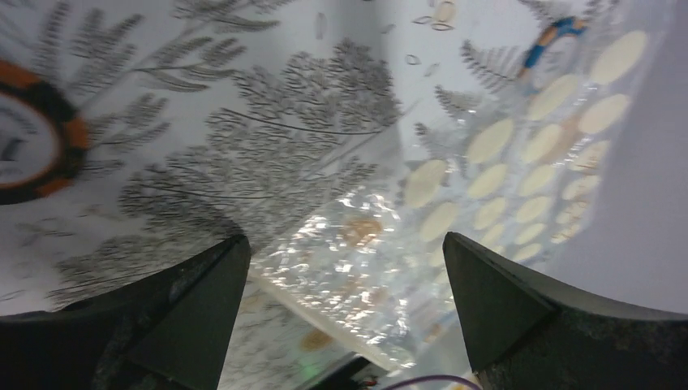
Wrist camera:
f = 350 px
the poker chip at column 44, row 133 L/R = Left
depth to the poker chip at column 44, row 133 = 8.9 centimetres
